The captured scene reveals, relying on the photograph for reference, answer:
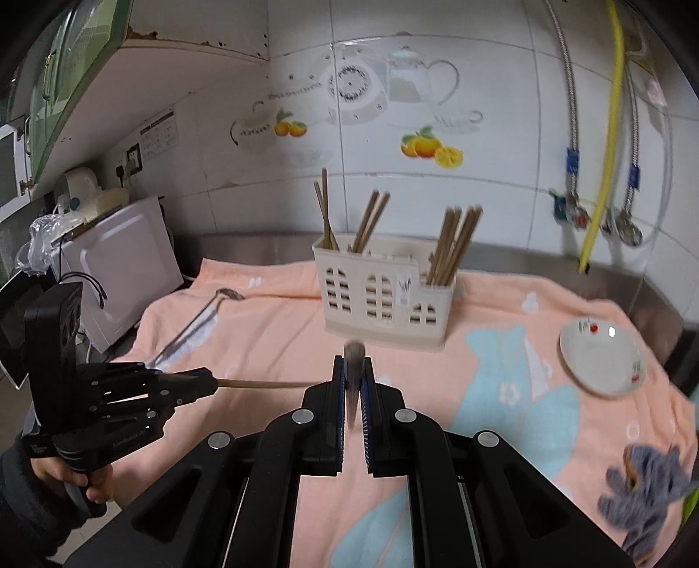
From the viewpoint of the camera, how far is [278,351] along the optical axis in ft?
1.30

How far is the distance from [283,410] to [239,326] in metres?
0.20

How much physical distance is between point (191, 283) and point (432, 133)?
0.65 meters

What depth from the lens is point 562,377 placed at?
0.954ft

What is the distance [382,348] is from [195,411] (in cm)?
28.5

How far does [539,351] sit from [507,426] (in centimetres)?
16.0

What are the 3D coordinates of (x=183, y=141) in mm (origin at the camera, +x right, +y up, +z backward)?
(-386, 364, -461)

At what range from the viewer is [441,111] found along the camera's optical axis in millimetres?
321

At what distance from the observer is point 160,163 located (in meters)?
0.51

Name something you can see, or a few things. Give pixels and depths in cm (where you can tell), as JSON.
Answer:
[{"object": "small white dish", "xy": [600, 356]}, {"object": "grey cloth", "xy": [642, 493]}, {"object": "white appliance", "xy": [118, 271], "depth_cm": 40.8}, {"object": "holder", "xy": [384, 296], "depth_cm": 35.4}]

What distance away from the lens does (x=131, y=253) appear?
43.1 centimetres

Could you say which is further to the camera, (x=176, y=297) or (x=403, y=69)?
(x=176, y=297)

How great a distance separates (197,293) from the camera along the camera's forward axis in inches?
20.07

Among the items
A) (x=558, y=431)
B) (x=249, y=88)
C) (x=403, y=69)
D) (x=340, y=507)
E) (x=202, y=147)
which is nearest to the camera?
(x=340, y=507)

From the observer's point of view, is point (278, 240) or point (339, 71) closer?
point (339, 71)

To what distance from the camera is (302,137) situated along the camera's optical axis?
0.41 meters

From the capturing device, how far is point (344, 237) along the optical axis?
1.303ft

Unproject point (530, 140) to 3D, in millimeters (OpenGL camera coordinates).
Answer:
(285, 245, -295)
